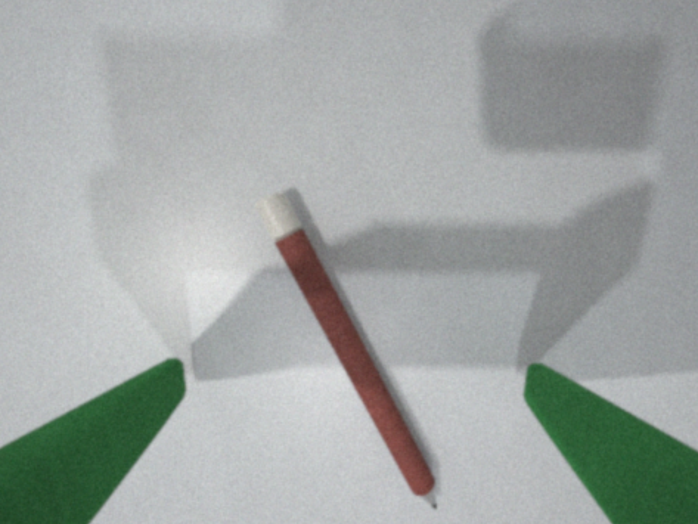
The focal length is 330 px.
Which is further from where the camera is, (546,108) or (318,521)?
(318,521)

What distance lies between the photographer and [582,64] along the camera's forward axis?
9.1 cm

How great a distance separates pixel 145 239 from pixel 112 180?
0.062 feet

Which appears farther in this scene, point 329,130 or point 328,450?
point 328,450

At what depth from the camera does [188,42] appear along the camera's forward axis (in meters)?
0.09

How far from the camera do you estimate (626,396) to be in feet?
0.36

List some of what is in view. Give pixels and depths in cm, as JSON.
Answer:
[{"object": "pen", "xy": [346, 341], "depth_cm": 9.8}]

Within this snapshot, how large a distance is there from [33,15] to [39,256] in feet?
0.22

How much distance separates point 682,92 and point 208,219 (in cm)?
14.1

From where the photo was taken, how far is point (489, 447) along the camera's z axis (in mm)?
115

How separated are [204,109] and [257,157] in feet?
0.06

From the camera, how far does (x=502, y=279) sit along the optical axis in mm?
103

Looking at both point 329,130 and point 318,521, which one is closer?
point 329,130

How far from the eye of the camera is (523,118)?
3.70 inches

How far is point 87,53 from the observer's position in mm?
93

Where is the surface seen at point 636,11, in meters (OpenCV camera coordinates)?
(0.077, -0.067, 0.088)

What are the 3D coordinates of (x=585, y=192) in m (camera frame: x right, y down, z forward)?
(0.071, -0.021, 0.098)

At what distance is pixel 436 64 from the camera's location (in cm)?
9.2
